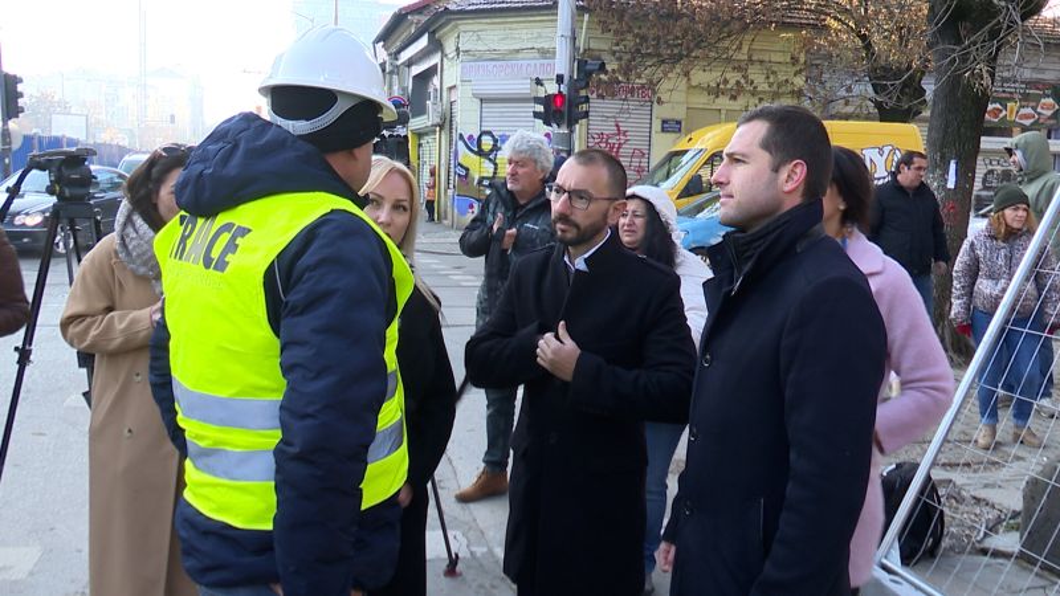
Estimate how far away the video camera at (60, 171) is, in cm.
397.1
